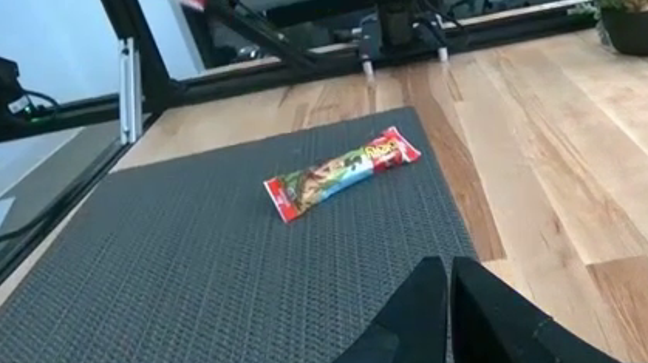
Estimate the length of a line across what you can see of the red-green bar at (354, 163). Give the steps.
Actual size ≈ 13.9 cm
Edge pixels: (272, 204), (405, 139)
Size in pixels = √((405 − 272)² + (204 − 139)²) = 148 px
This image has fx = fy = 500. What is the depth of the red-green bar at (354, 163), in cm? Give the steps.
Distance from the camera = focal length × actual size ÷ size in pixels = 500 × 13.9 ÷ 148 = 47.0 cm
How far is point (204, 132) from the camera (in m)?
0.633
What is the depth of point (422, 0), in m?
0.694
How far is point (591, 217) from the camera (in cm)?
34.6
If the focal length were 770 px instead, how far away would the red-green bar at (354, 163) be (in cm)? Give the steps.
Distance from the camera = focal length × actual size ÷ size in pixels = 770 × 13.9 ÷ 148 = 72.3 cm
